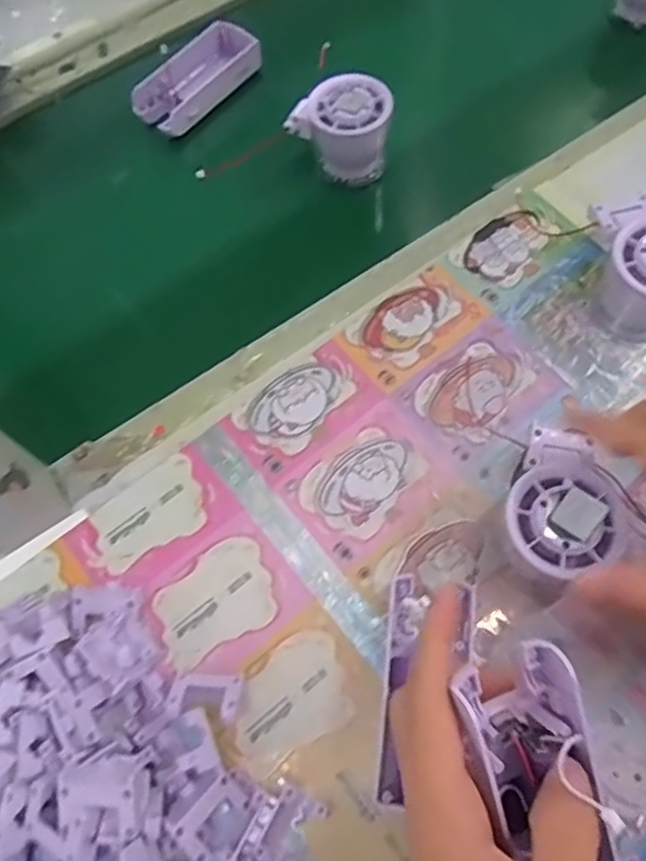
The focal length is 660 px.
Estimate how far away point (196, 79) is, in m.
0.525
